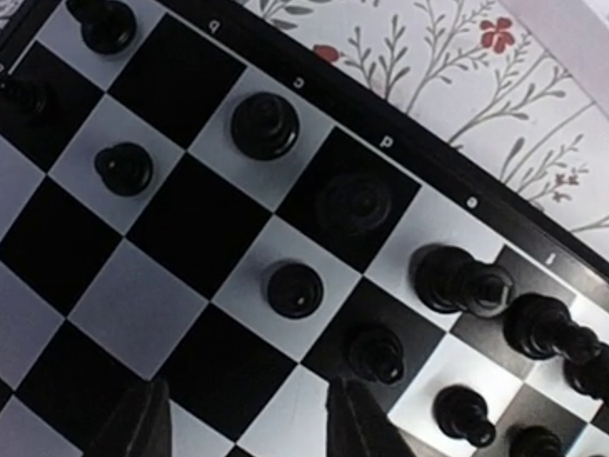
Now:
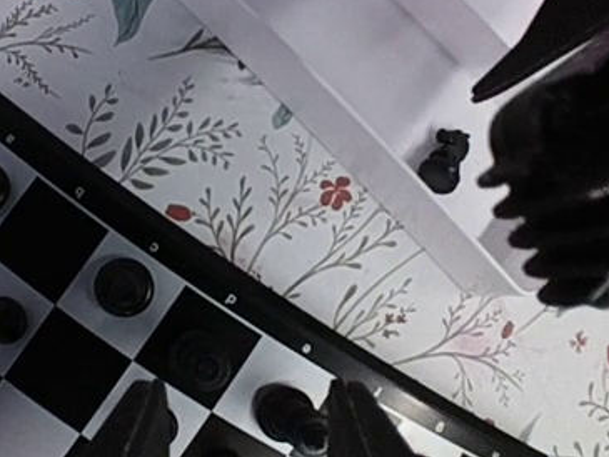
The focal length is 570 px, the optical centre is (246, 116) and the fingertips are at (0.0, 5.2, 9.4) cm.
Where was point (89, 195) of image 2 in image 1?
[224, 29]
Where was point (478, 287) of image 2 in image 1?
out of view
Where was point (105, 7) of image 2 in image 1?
out of view
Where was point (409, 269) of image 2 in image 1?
[580, 123]
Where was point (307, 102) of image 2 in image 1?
out of view
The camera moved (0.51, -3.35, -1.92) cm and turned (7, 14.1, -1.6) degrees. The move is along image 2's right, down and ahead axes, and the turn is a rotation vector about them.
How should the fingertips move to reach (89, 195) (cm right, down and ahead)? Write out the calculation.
Same point in image 1: (224, 29)
Lens distortion: small
Corrected for the turn = (224, 29) rotated by (-7, -14.1, 1.6) degrees = (82, 95)
Disparity in y = 95 − 195 = -100 px
Pixels from centre = 95 − 116 = -21 px
Depth = (focal length × move down − pixels from centre × move ahead) / disparity = (570 × (-3.35) − (-21) × (-1.92)) / (-100) = (-1909.5 − 40.32) / (-100) = -1949.82 / (-100) = 19.5 cm
Right of the camera ≈ -5.6 cm
Down from the camera ≈ 2.8 cm
Offset = (right, down, depth) − fingertips = (-5.6, 2.8, 19.5) − (0.0, 5.2, 9.4) = (-5.6, -2.4, 10.1) cm
Would the fingertips close on that exact spot? no
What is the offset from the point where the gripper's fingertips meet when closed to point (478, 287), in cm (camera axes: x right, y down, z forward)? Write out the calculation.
Same point in image 1: out of view, so can't triangulate
Estimated depth ≈ 20.7 cm
Right of the camera ≈ 9.2 cm
Down from the camera ≈ 6.8 cm
Offset = (right, down, depth) − fingertips = (9.2, 6.8, 20.7) − (0.0, 5.2, 9.4) = (9.2, 1.6, 11.3) cm
Would the fingertips close on that exact spot? no
